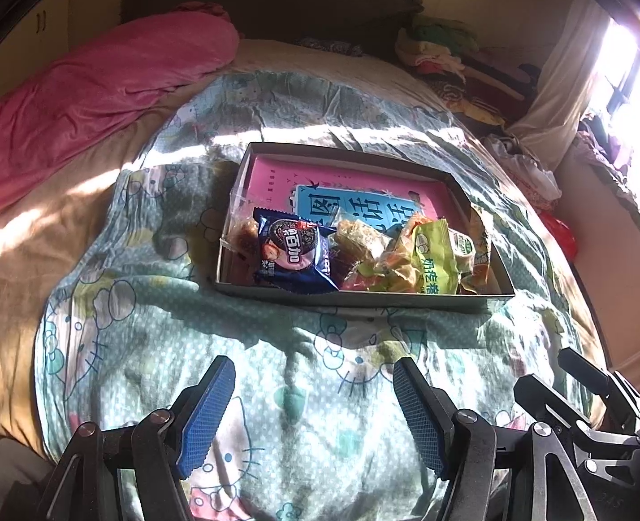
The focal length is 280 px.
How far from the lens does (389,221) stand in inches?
12.59

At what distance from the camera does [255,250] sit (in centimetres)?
23.2

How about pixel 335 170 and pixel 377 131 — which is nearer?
pixel 335 170

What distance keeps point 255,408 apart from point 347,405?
2.76 inches

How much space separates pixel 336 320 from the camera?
22.7 centimetres

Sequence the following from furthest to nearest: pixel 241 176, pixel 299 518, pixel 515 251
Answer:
pixel 515 251 > pixel 241 176 > pixel 299 518

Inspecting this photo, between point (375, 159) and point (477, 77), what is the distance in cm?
160.0

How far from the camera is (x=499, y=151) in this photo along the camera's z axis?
121.3cm

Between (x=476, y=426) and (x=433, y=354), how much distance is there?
184 mm

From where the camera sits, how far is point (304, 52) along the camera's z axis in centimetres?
111.5

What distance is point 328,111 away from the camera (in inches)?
20.86

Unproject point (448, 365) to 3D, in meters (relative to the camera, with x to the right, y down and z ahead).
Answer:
(0.123, 0.097, 0.229)

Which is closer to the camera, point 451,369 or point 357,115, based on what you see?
point 451,369

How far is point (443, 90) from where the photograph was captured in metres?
1.246

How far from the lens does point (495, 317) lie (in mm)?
255

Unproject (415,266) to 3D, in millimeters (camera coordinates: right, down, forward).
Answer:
(85, 5, 238)

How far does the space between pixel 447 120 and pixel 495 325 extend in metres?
0.649

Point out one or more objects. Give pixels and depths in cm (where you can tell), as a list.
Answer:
- shallow grey cardboard box (358,298): 21.8 cm
- green packet (434,259): 23.7 cm
- dark blue cookie pack (293,255): 20.2 cm
- pink duvet (85,111)
